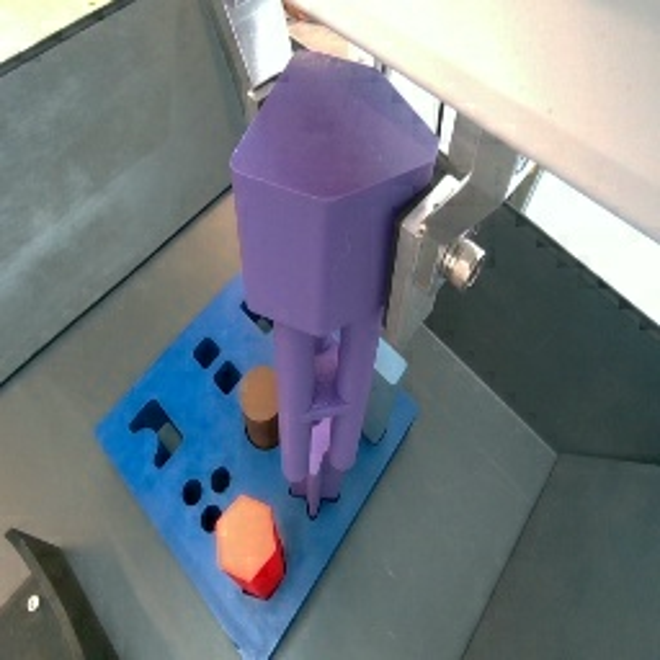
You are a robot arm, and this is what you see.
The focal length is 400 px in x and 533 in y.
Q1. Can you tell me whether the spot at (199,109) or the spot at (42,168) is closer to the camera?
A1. the spot at (42,168)

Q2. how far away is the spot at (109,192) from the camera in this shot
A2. 49.7 centimeters

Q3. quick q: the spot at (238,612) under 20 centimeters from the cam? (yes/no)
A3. no

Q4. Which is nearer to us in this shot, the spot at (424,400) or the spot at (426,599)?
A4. the spot at (426,599)

